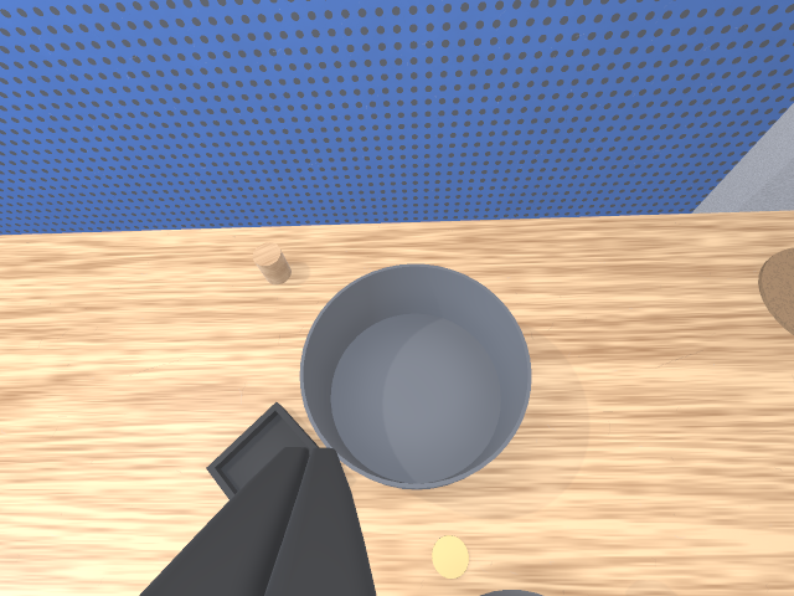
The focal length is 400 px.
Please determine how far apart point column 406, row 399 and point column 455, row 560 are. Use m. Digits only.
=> 0.103
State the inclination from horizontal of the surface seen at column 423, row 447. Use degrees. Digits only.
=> 0
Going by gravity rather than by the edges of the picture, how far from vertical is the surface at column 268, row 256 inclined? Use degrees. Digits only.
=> 89
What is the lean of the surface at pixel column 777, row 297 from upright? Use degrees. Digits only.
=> 90
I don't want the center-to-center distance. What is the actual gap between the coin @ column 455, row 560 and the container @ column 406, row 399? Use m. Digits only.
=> 0.029
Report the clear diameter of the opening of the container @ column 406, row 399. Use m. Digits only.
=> 0.131
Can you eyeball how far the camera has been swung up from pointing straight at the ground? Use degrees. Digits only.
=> 28
